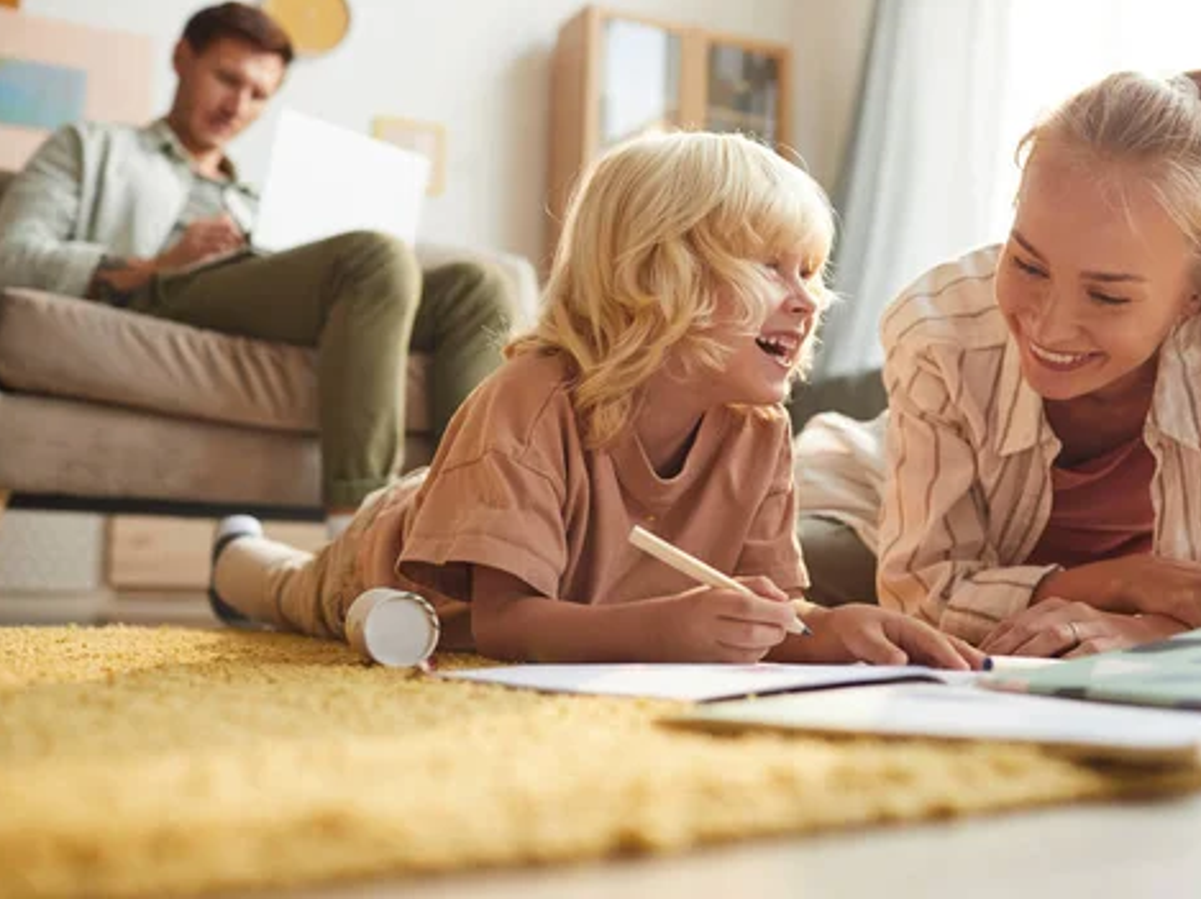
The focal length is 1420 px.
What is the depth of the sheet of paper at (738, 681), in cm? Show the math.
Endpoints: (439, 674), (975, 674)
True size ≈ 28.4 cm
Apparent size = 975 − 439 = 536 px
Distance from the camera = focal length × true size ÷ apparent size = 1420 × 28.4 ÷ 536 = 75.2 cm
